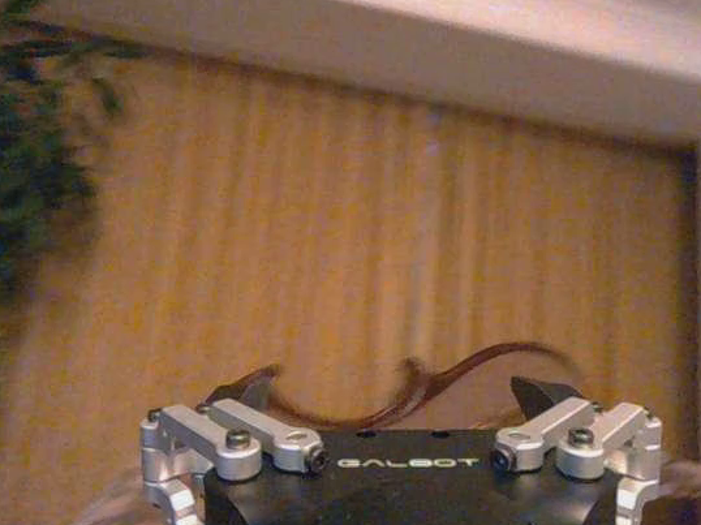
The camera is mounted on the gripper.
How far does the camera sit from pixel x=430, y=207 (meters)? No need to be exact. 2.7 m
So is pixel x=177, y=1 further from the camera than 1.2 m, would you say? Return a boolean. true
Give me the direct distance from pixel x=687, y=246 to pixel x=443, y=254. (Unit: meters) No need to be exact. 1.5 m
Of the two, pixel x=687, y=246 and pixel x=72, y=50, which is closest to the camera? pixel x=72, y=50
Give me the depth of pixel x=443, y=254. (Unit: meters) No need to be exact. 2.7 m
